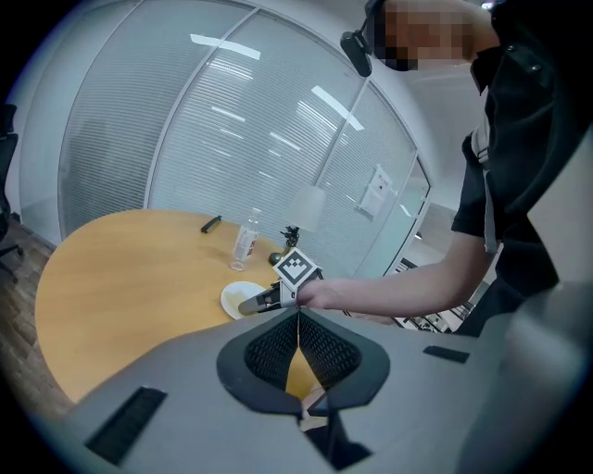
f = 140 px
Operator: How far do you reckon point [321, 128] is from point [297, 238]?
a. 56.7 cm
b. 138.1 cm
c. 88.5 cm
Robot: c. 88.5 cm
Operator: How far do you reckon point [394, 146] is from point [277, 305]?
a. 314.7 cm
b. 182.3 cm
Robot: b. 182.3 cm
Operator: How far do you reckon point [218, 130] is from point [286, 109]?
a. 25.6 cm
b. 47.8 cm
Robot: b. 47.8 cm
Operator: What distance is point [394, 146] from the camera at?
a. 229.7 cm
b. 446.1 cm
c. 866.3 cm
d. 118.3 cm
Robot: d. 118.3 cm
